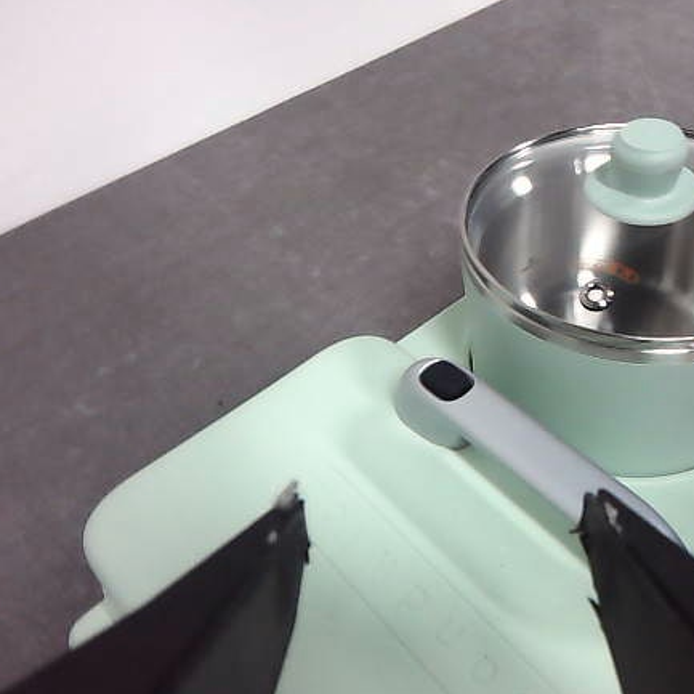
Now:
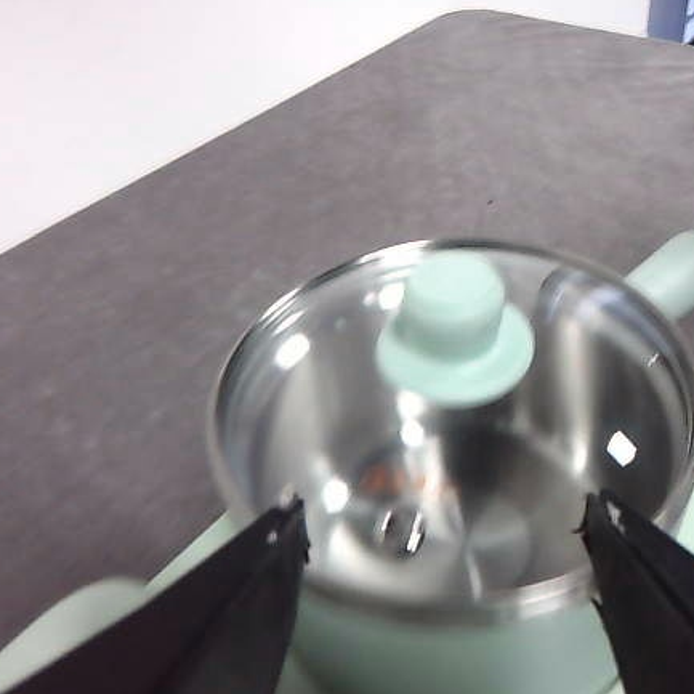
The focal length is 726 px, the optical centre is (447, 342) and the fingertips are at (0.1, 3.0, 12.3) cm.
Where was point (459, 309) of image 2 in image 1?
[656, 153]
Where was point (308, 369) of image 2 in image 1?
[528, 203]
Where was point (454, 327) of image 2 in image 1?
[650, 165]
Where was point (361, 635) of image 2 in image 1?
[552, 362]
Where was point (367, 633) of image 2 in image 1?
[557, 359]
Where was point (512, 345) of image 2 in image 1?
[685, 191]
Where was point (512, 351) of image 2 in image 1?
[685, 195]
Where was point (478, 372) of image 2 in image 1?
[658, 204]
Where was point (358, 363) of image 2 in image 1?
[560, 209]
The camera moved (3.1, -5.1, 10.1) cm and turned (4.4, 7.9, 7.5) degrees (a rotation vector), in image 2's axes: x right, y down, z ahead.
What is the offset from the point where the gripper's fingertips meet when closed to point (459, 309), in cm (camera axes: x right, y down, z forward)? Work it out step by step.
In image 1: (656, 153)
Lens distortion: small
With the camera's turn undone = (656, 153) rotated by (-4.4, -7.9, -7.5) degrees = (527, 198)
Disparity in y = 198 - 309 = -111 px
Pixels from centre = 198 - 342 = -144 px
Depth = (focal length · move down - pixels from centre · move ahead) / disparity = (726 · (-5.1) - (-144) · 10.1) / (-111) = (-3702.6 - (-1454.4)) / (-111) = -2248.2 / (-111) = 20.3 cm
Right of the camera = (x - centre x) · depth / focal length = (459 - 447) · 20.3 / 726 = 0.3 cm
Down from the camera = (y - centre y) · depth / focal length = (309 - 342) · 20.3 / 726 = -0.9 cm
From the fingertips = (right, down, depth) - fingertips = (0.3, -0.9, 20.3) - (0.1, 3.0, 12.3) = (0.2, -3.9, 8.0) cm
Between the fingers? no
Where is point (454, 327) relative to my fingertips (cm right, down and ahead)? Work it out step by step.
In image 1: (650, 165)
Lens distortion: small
With the camera's turn undone = (650, 165) rotated by (-4.4, -7.9, -7.5) degrees = (523, 209)
Disparity in y = 209 - 327 = -118 px
Pixels from centre = 209 - 342 = -133 px
Depth = (focal length · move down - pixels from centre · move ahead) / disparity = (726 · (-5.1) - (-133) · 10.1) / (-118) = (-3702.6 - (-1343.3)) / (-118) = -2359.3 / (-118) = 20.0 cm
Right of the camera = (x - centre x) · depth / focal length = (454 - 447) · 20.0 / 726 = 0.2 cm
Down from the camera = (y - centre y) · depth / focal length = (327 - 342) · 20.0 / 726 = -0.4 cm
From the fingertips = (right, down, depth) - fingertips = (0.2, -0.4, 20.0) - (0.1, 3.0, 12.3) = (0.1, -3.4, 7.7) cm
Between the fingers? no
